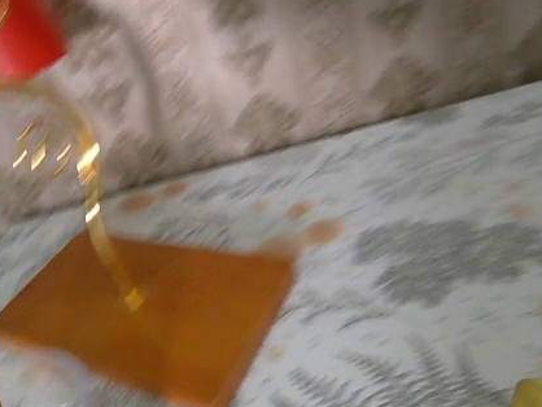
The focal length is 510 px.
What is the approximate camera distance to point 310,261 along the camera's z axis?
14.88 inches

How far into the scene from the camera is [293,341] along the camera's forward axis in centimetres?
32.0

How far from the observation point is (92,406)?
1.017 ft

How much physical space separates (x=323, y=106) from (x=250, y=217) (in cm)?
15.3

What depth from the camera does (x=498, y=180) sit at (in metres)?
0.404

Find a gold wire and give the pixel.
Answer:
[92,191]

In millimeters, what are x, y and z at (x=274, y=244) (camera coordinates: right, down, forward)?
(2, 33, 403)

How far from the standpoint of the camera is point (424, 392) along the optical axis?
0.894 feet

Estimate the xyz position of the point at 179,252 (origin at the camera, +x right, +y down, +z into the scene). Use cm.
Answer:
(-7.3, 3.9, 39.6)

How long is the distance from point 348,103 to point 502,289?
0.265 m

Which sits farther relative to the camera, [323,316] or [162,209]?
[162,209]

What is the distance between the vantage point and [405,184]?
0.427m

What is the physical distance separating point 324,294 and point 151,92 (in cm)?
27.2

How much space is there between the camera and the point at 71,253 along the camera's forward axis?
1.402 ft

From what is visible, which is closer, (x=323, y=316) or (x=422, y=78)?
(x=323, y=316)

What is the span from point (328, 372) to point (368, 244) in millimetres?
114

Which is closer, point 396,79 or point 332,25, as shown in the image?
point 332,25

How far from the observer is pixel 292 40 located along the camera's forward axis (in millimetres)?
481
